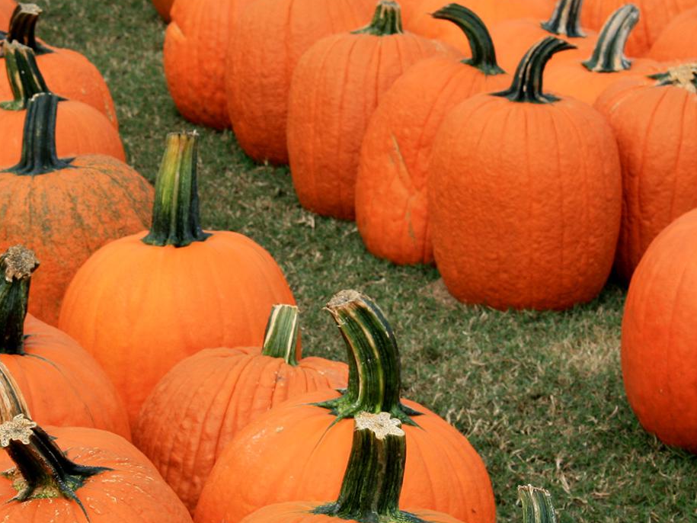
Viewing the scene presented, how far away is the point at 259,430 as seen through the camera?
11.8ft

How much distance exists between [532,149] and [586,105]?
0.93 feet

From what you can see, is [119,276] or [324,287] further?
[324,287]

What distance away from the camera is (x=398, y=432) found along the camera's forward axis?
3.09 metres

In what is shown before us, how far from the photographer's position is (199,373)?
13.1 ft

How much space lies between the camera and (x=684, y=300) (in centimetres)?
462

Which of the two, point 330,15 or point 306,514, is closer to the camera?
point 306,514

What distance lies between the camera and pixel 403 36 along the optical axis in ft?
20.2

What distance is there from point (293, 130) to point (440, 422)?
2739 mm

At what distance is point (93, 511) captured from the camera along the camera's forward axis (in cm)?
313

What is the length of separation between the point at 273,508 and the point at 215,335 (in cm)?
115

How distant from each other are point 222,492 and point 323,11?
3353mm

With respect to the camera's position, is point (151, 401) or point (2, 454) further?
point (151, 401)

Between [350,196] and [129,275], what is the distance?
199cm

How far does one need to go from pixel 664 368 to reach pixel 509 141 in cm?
98

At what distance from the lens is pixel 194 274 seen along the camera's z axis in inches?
173

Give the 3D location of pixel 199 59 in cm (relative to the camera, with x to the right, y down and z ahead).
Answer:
(-65, -88, 706)

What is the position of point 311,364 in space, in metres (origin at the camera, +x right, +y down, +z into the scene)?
(-0.09, 0.26, 4.03)

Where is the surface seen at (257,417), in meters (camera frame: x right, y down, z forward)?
(-0.21, 0.37, 3.79)

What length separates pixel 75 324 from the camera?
4.49 meters

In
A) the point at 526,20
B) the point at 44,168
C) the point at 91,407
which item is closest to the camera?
the point at 91,407

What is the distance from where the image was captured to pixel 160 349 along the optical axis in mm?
4381

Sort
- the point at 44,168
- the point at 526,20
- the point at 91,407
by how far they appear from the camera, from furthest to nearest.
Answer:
the point at 526,20 > the point at 44,168 > the point at 91,407
